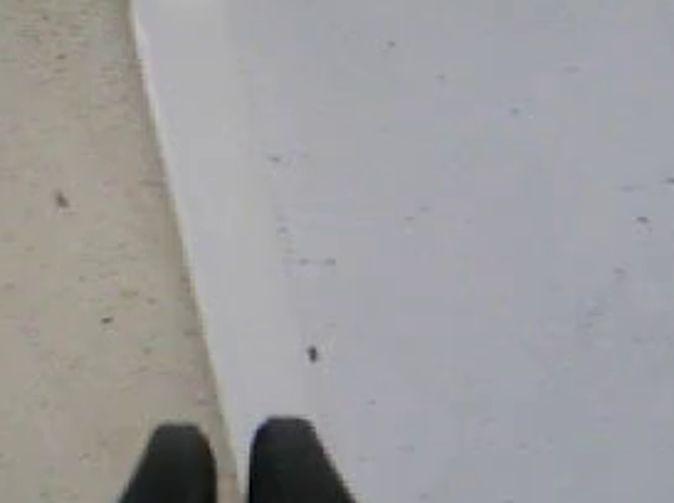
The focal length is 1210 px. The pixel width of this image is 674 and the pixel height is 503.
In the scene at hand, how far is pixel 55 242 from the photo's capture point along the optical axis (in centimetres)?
27.1

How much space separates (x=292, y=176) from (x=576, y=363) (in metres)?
0.070

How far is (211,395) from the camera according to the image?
0.876 ft

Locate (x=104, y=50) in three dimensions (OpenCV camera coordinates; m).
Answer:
(-0.052, -0.045, 0.267)

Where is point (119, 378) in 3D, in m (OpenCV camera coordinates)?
(-0.048, 0.028, 0.270)

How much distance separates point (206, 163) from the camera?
260 mm

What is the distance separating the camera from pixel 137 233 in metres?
0.268

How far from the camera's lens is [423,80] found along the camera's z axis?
256 mm

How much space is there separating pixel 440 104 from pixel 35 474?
122 mm

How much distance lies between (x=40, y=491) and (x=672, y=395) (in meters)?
0.137

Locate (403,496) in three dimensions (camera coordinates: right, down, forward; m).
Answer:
(0.014, 0.051, 0.260)

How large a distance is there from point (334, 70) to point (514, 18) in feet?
0.126

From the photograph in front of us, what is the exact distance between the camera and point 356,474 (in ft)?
0.858

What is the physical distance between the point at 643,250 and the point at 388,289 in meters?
0.051

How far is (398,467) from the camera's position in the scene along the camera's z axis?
0.854 feet

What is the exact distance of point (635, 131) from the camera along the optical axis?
250 millimetres

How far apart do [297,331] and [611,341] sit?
2.52 inches

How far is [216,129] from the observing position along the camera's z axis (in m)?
0.261
